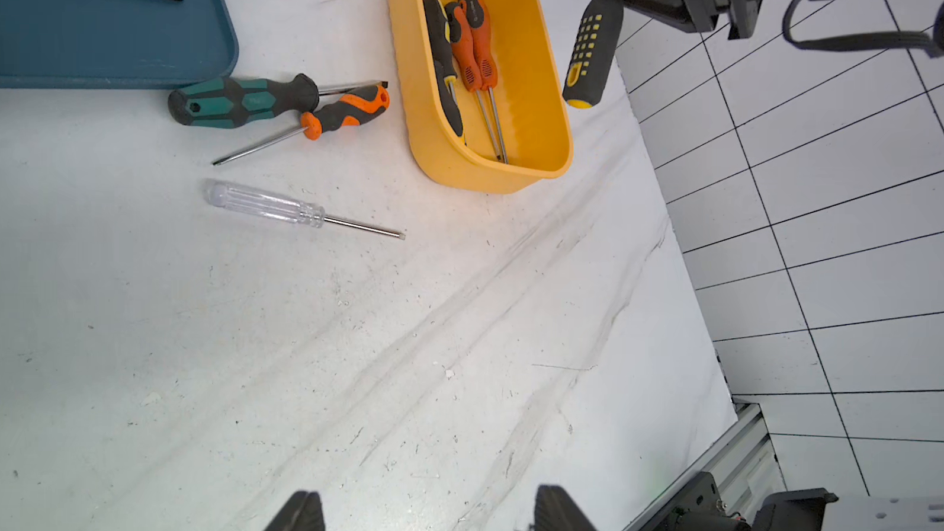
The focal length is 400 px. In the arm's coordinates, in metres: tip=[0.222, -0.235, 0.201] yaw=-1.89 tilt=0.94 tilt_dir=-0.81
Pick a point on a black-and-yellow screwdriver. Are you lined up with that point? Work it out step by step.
Black-and-yellow screwdriver: at (590, 53)
Going straight down, the gripper lands at: (254, 452)
Error right in the image ≈ 0.133 m
Error up in the image ≈ 0.215 m
Image right, in the arm's axes = (cos(yaw), sin(yaw)) = (cos(-1.89), sin(-1.89)) = (-0.314, -0.949)
Image up, in the arm's axes = (-sin(yaw), cos(yaw)) = (0.949, -0.314)
Move = error right × image right + error up × image up = 0.133 × (-0.314, -0.949) + 0.215 × (0.949, -0.314) = (0.162, -0.194) m
Goal = tip + move = (0.222, -0.235) + (0.162, -0.194) = (0.384, -0.429) m
Length of the move = √(0.162² + (-0.194)²) = 0.253 m
Lined up (within 0.02 m)? 0.253 ≥ 0.02, so no
